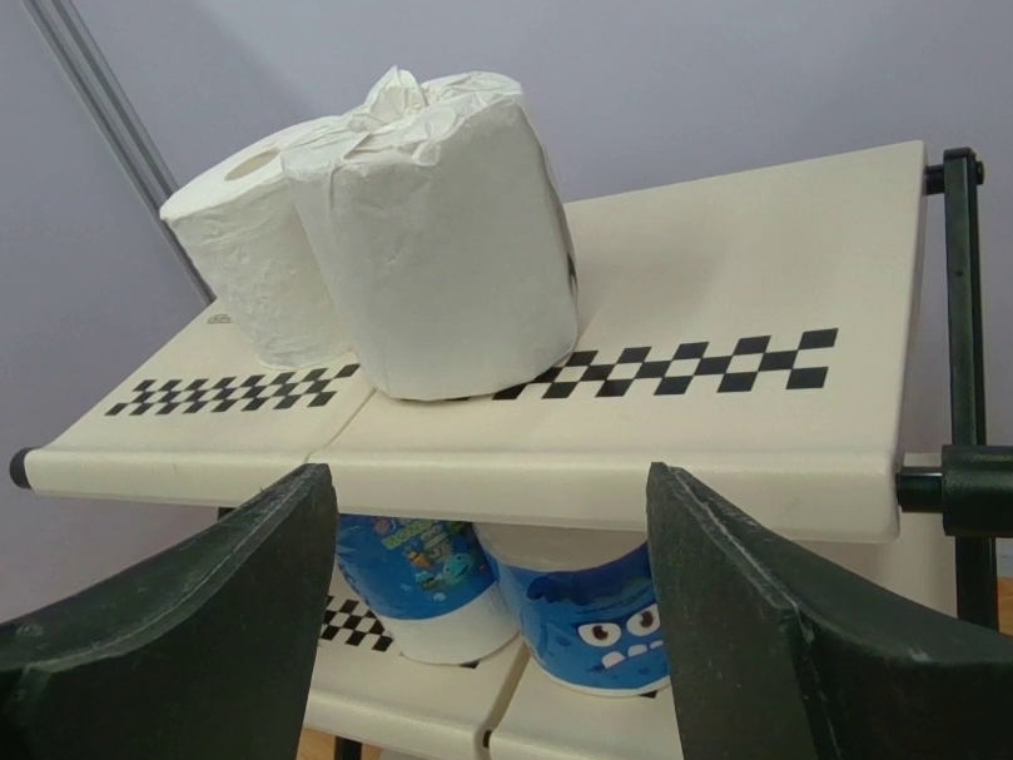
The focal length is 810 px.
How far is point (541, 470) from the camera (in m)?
0.29
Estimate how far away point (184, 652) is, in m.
0.08
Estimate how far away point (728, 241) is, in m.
0.38
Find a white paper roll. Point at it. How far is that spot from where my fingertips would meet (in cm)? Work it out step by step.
Where the fingertips would meet: at (486, 485), depth ≈ 14.9 cm
White paper roll: at (231, 217), depth ≈ 39.5 cm
Ahead = object depth − fingertip depth = 39.5 − 14.9 = 24.6 cm
Right of the fingertips ≈ -12.6 cm
Down from the fingertips ≈ -10.3 cm
Distance = √(ahead² + right² + down²) = √(24.6² + (-12.6)² + (-10.3)²) = 29.5 cm
